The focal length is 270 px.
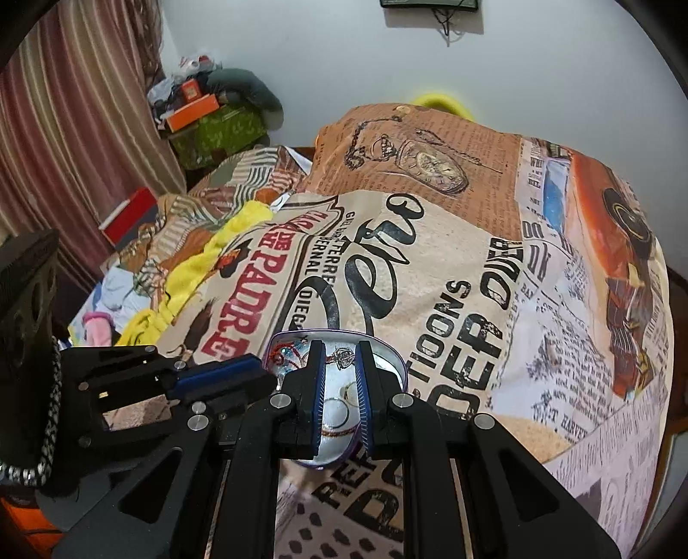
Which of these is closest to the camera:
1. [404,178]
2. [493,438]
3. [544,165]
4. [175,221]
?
[493,438]

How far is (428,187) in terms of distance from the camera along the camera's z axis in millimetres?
354

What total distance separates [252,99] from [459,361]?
1.59 m

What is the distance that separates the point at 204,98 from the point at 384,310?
1.41m

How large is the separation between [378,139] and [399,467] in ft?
1.52

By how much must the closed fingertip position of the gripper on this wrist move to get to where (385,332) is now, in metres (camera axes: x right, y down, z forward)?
(0.041, 0.004, 0.090)

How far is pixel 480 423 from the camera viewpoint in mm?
63

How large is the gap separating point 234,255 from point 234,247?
23 millimetres

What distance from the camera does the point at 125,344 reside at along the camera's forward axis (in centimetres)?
43.9

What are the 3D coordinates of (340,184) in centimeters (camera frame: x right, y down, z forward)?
(0.8, -15.9, 40.3)

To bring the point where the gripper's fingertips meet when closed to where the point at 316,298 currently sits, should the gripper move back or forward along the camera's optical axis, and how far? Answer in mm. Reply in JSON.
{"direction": "forward", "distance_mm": 108}

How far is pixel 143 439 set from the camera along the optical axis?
0.241 feet

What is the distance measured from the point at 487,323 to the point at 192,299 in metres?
0.31

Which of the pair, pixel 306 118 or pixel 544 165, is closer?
pixel 544 165

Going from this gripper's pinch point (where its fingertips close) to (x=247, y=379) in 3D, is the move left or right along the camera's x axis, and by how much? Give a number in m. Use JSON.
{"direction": "left", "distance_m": 0.047}

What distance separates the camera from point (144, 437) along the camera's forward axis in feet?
0.24

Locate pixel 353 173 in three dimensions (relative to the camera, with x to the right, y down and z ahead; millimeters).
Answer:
(28, -172, 385)

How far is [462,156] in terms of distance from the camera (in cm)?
43.1

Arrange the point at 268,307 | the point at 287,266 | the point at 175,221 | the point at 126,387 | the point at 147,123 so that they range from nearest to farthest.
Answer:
the point at 126,387 → the point at 268,307 → the point at 287,266 → the point at 175,221 → the point at 147,123

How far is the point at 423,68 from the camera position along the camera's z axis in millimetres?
826

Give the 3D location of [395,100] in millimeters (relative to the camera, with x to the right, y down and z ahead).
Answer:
(287, -876, 1020)

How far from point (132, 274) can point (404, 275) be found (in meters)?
0.73

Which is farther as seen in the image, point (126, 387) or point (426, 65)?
point (426, 65)

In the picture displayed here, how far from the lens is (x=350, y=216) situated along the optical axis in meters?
0.35

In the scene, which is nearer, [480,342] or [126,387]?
[126,387]

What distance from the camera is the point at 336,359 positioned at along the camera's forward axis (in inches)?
7.26

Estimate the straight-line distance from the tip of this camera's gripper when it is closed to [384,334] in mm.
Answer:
98
